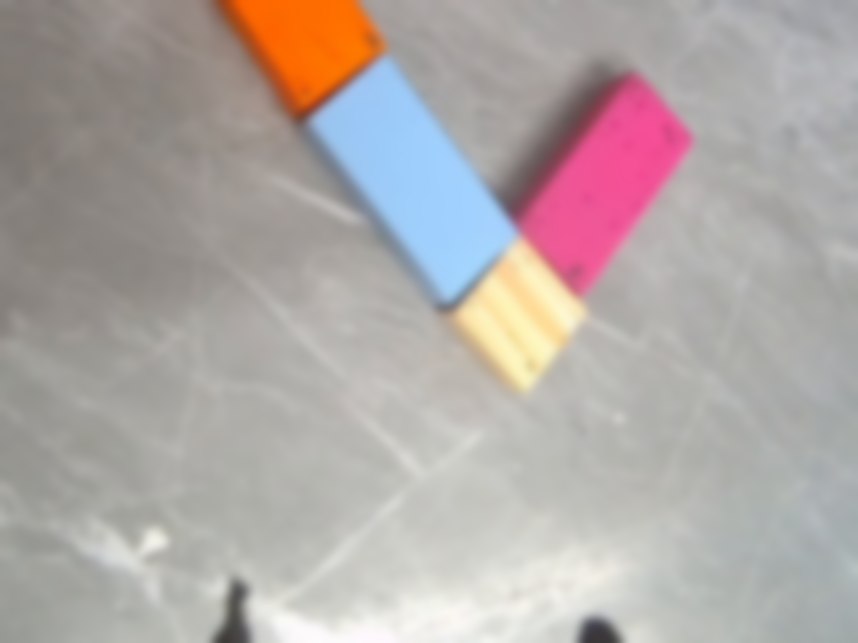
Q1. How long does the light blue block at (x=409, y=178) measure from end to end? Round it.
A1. 6 cm

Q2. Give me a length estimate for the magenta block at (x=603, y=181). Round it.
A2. 6 cm

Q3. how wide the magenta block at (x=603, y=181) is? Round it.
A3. 3 cm

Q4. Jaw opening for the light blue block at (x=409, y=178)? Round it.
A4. 3 cm

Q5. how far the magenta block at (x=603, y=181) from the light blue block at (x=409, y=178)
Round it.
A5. 6 cm

